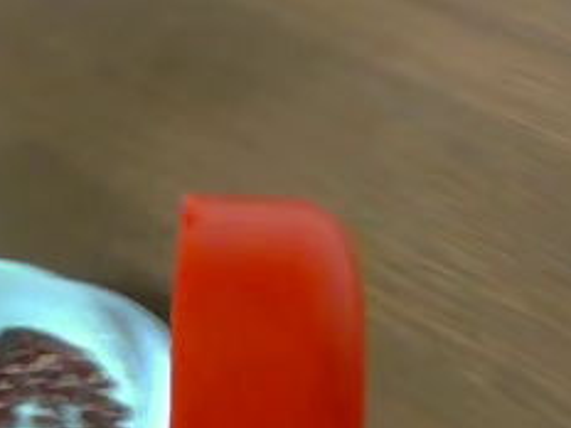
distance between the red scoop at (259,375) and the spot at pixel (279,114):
263 millimeters.
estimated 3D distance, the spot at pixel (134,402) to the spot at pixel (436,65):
199 millimeters.
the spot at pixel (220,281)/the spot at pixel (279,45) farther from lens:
The spot at pixel (279,45).
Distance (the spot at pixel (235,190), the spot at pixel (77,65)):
100 millimeters.
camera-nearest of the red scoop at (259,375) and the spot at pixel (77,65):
The red scoop at (259,375).
